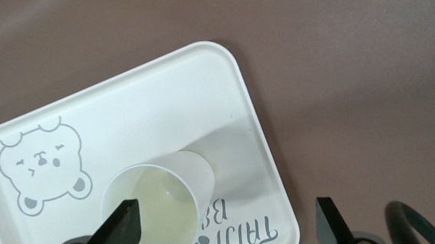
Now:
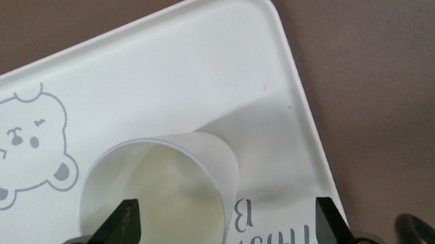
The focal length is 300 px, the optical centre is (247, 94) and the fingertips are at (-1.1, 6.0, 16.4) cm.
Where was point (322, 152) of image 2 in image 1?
[273, 163]
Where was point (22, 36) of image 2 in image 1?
[43, 80]
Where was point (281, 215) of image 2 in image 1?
[247, 210]
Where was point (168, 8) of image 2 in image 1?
[155, 59]
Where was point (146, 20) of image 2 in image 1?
[139, 69]
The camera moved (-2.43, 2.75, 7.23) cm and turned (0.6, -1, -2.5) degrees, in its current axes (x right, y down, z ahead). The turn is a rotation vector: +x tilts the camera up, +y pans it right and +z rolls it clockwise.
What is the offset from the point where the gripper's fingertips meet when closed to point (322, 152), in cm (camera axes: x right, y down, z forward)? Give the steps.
Match in image 1: (273, 163)
Lens distortion: small
Without the rotation = (273, 163) rotated by (-0.6, 1, 2.5) degrees = (275, 168)
Disparity in x = 275 − 322 = -47 px
Pixels from centre = 275 − 247 = 28 px
Depth = (focal length × move right − pixels from centre × move ahead) / disparity = (300 × (-2.43) − 28 × 7.23) / (-47) = (-729 − 202.44) / (-47) = -931.44 / (-47) = 19.8 cm
Right of the camera = (x − centre x) × depth / focal length = (322 − 247) × 19.8 / 300 = 5.0 cm
Down from the camera = (y − centre y) × depth / focal length = (152 − 94) × 19.8 / 300 = 3.8 cm
Offset = (right, down, depth) − fingertips = (5.0, 3.8, 19.8) − (-1.1, 6.0, 16.4) = (6.1, -2.2, 3.4) cm
Is that point where the fingertips would close? no
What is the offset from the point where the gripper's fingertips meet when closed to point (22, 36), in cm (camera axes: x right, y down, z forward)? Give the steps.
Match in image 1: (43, 80)
Lens distortion: small
Without the rotation = (43, 80) rotated by (-0.6, 1, 2.5) degrees = (51, 75)
Disparity in y = 75 − 36 = 39 px
Pixels from centre = 75 − 94 = -19 px
Depth = (focal length × move down − pixels from centre × move ahead) / disparity = (300 × 2.75 − (-19) × 7.23) / 39 = (825 − (-137.37)) / 39 = 962.37 / 39 = 24.7 cm
Right of the camera ≈ -18.8 cm
Down from the camera ≈ -4.8 cm
Offset = (right, down, depth) − fingertips = (-18.8, -4.8, 24.7) − (-1.1, 6.0, 16.4) = (-17.7, -10.8, 8.3) cm
Is that point where the fingertips would close? no
